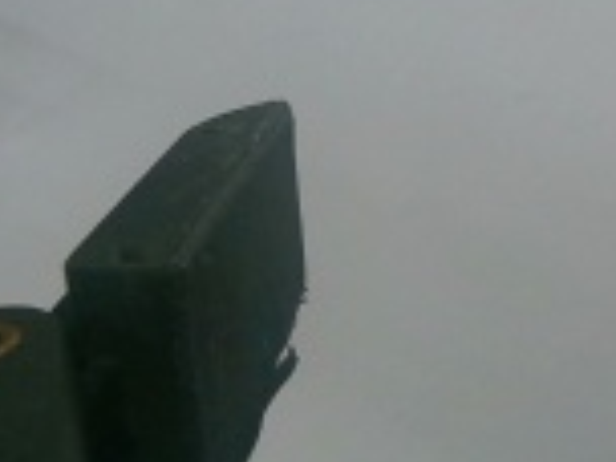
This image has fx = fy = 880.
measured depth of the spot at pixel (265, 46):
33.0 centimeters
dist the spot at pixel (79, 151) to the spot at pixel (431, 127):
11.5 centimeters
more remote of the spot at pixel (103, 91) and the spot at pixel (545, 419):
The spot at pixel (103, 91)
